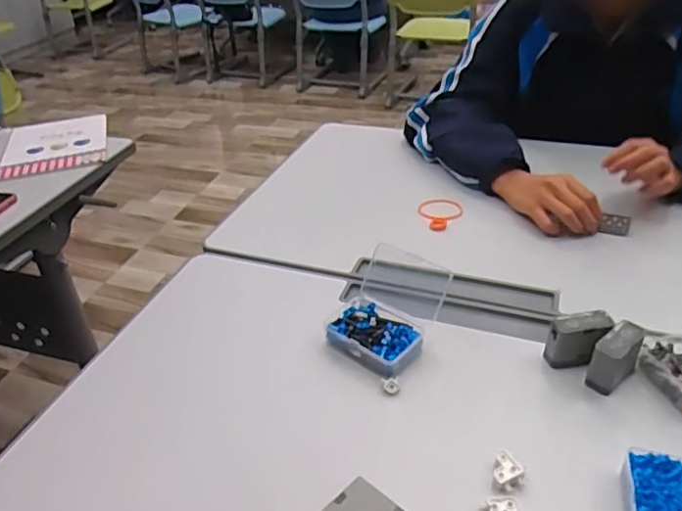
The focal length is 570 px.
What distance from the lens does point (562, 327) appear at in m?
0.563

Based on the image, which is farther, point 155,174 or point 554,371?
point 155,174

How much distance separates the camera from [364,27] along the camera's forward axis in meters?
2.716

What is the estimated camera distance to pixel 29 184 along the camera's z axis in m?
0.965

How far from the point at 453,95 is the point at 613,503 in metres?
0.723

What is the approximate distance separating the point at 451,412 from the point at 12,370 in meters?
1.337

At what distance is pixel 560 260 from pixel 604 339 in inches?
7.88

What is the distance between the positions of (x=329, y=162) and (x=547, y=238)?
375mm

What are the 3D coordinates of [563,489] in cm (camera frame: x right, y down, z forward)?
(17.9, 19.0, 47.3)

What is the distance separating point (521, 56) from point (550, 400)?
0.657 meters

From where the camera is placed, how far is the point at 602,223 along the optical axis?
2.525ft

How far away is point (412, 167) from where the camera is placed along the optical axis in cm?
94.2

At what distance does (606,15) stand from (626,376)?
2.127ft

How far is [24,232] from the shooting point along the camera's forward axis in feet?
2.935

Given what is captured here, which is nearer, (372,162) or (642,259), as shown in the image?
(642,259)

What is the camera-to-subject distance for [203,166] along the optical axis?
237.3 cm

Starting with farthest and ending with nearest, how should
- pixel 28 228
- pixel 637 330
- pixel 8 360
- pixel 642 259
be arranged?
pixel 8 360
pixel 28 228
pixel 642 259
pixel 637 330

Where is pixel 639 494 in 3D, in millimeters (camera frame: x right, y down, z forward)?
(225, 181, 446)

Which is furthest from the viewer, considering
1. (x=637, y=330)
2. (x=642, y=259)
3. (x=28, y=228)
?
(x=28, y=228)

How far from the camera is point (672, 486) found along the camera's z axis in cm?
44.9

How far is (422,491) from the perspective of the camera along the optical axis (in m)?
0.479

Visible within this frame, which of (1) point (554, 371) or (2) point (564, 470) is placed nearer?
(2) point (564, 470)

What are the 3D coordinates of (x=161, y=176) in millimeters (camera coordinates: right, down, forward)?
(-732, -321, 2275)
